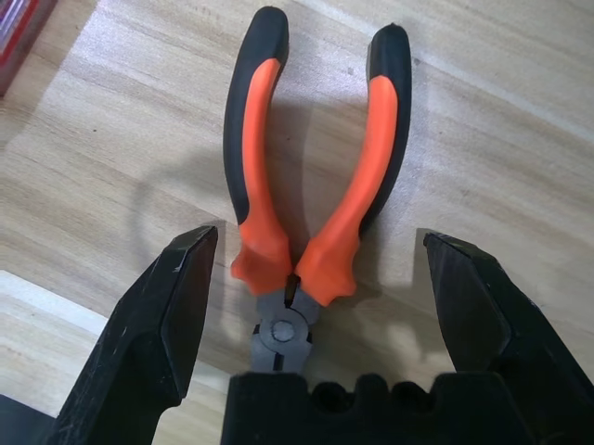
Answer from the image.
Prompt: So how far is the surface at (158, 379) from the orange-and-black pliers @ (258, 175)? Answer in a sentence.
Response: The 3D distance between the surface at (158, 379) and the orange-and-black pliers @ (258, 175) comes to 2.4 inches.

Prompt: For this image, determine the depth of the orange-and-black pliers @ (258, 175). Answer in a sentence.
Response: Seen from the camera, the orange-and-black pliers @ (258, 175) lie at a depth of 4.5 inches.

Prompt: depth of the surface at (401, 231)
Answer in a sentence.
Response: The image puts the surface at (401, 231) at a depth of 5.4 inches.

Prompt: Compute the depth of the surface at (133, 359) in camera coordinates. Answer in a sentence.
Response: The surface at (133, 359) appears at a camera distance of 3.0 inches.

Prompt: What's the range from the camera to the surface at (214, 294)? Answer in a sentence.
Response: Looking through the camera, the surface at (214, 294) is about 5.7 inches away.

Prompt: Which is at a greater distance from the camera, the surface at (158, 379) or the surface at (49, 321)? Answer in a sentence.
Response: Between the surface at (158, 379) and the surface at (49, 321), the object deeper in the scene is the surface at (49, 321).

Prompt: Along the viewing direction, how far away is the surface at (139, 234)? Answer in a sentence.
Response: The distance between the camera and the surface at (139, 234) comes out to 5.6 inches.

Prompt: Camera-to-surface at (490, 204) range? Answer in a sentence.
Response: Relative to the camera, the surface at (490, 204) sits at a depth of 5.3 inches.

